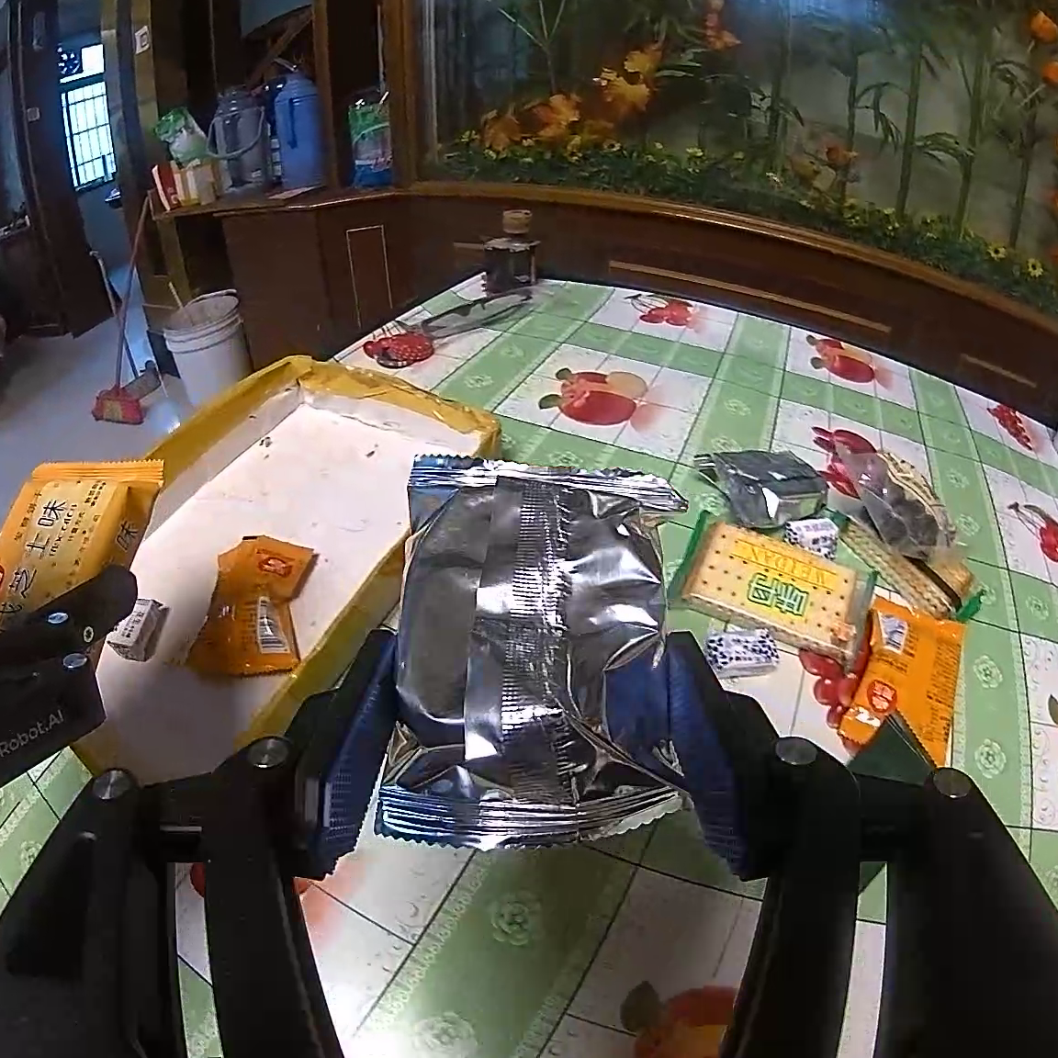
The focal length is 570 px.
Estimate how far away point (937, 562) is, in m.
0.273
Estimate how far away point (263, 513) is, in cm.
33.0
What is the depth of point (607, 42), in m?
0.948
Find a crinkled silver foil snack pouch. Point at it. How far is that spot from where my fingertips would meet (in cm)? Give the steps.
Where the fingertips would meet: pixel (532, 652), depth ≈ 12.9 cm
Crinkled silver foil snack pouch: pixel (530, 658), depth ≈ 10.6 cm
Forward = object depth - fingertip depth = 10.6 - 12.9 = -2.3 cm
Right of the fingertips ≈ -0.1 cm
Down from the fingertips ≈ -0.6 cm
Total distance = sqrt(forward^2 + right^2 + down^2) = sqrt((-2.3)^2 + (-0.1)^2 + (-0.6)^2) = 2.4 cm
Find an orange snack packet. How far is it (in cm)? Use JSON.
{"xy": [913, 666], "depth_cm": 22.5}
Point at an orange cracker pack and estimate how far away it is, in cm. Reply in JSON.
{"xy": [76, 521], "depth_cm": 16.0}
